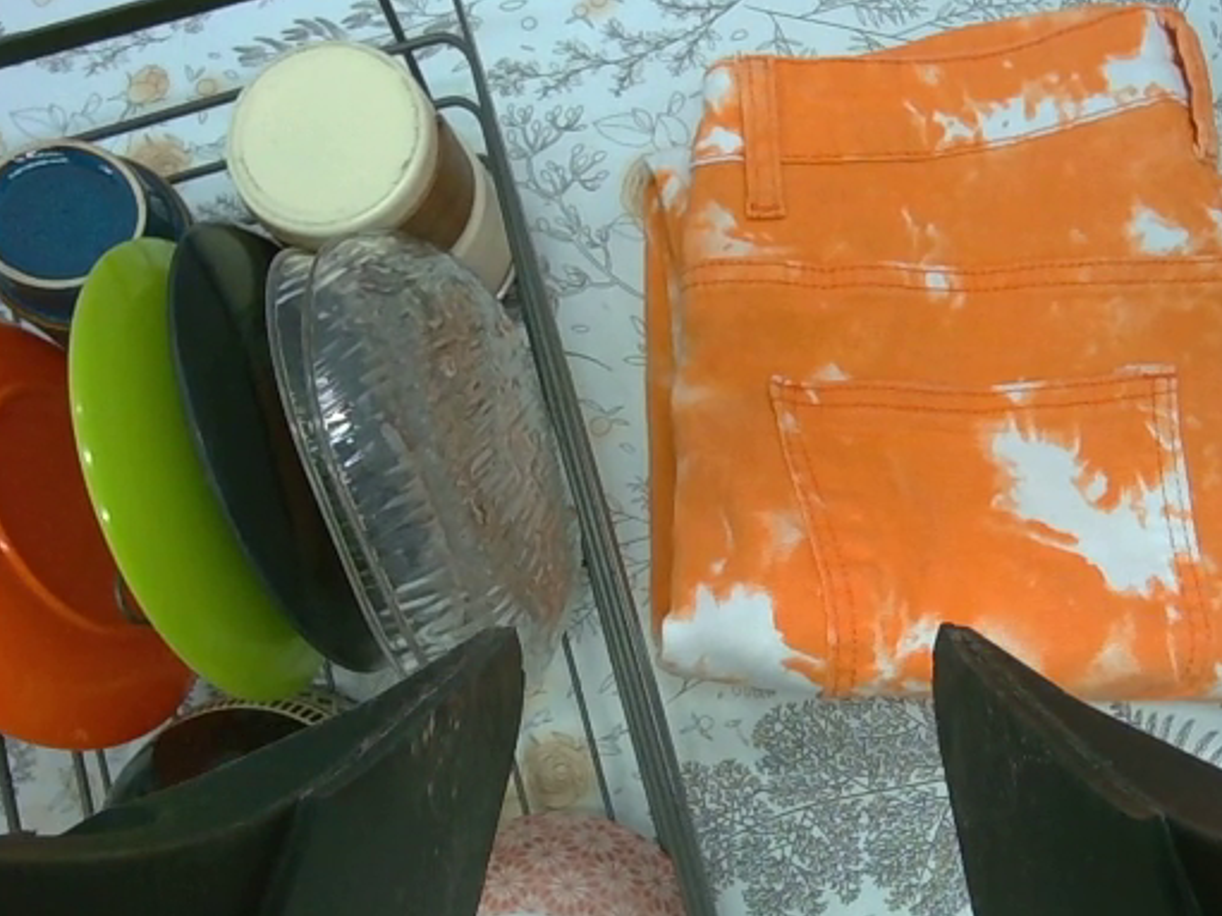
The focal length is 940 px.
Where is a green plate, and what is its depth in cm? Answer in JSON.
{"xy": [185, 565], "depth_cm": 24.7}
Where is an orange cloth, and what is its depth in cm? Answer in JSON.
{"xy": [969, 381], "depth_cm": 33.9}
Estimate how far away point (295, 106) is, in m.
0.29
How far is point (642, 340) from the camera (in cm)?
38.6
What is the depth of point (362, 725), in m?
0.10
